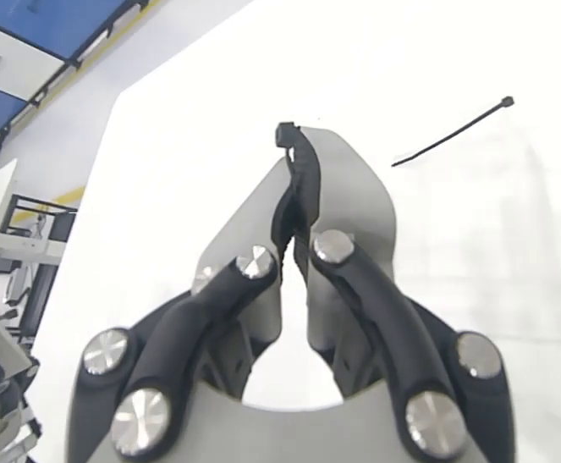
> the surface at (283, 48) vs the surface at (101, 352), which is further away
surface at (283, 48)
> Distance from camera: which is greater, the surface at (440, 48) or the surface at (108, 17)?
surface at (108, 17)
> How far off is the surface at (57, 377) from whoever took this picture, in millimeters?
575
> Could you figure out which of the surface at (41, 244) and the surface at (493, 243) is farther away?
surface at (41, 244)
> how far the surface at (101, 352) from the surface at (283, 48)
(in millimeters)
386
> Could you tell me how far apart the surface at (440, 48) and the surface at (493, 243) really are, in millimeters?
149
